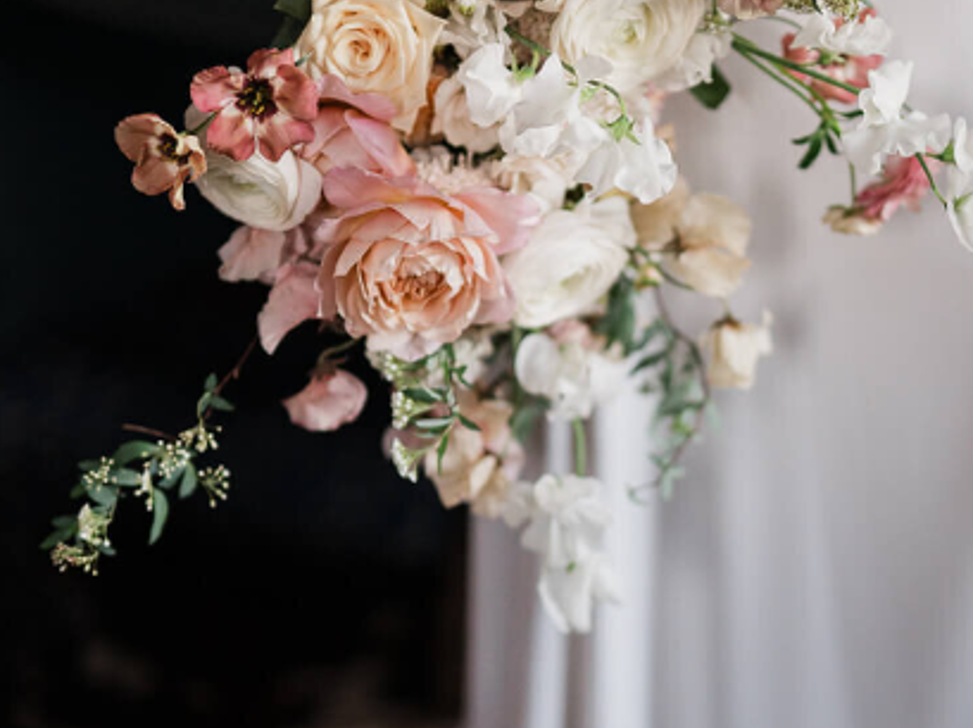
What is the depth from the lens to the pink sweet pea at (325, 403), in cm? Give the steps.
Opposite edges: (301, 427), (355, 375)
Real size parallel to the image plane ~ 4.8 cm
Apparent size = sqrt((355 - 301)**2 + (427 - 375)**2) = 75 px
Focal length ~ 1500 px
Depth = focal length * real size / apparent size = 1500 * 4.8 / 75 = 96.0 cm
